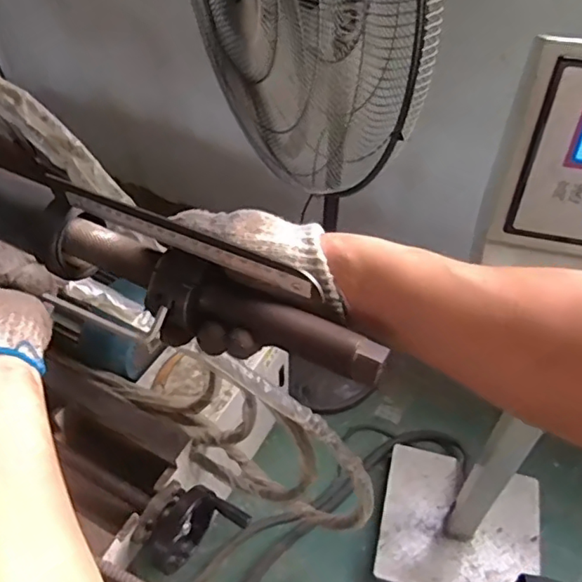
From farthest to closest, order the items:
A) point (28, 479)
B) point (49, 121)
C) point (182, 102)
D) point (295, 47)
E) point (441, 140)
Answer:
1. point (182, 102)
2. point (441, 140)
3. point (295, 47)
4. point (49, 121)
5. point (28, 479)

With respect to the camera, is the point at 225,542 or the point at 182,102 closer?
the point at 225,542

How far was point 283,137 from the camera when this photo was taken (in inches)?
39.29

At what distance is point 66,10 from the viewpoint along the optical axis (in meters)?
1.884

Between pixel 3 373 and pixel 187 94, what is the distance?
5.840 ft

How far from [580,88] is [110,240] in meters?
0.571

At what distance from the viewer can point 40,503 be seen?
288 mm

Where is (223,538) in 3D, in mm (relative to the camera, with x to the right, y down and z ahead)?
(-176, 645, 1410)

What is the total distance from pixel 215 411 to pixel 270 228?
36.35 inches

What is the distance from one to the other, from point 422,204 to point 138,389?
867 mm

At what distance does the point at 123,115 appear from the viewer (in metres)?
2.111

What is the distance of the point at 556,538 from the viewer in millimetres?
1405

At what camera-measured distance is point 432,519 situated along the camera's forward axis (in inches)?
56.66

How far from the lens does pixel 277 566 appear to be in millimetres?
1402

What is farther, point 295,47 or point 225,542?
point 225,542

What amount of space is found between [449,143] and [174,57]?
1018mm

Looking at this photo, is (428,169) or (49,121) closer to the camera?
(49,121)

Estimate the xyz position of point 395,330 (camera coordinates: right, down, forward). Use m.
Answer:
(0.072, 0.027, 0.380)

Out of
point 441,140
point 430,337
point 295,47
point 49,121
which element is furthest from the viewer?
point 441,140

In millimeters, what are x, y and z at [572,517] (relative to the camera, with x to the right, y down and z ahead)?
(717, 579, 1411)

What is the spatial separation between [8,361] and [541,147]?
25.99 inches

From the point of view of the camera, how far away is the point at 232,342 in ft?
1.284

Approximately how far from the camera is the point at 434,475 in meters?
1.508
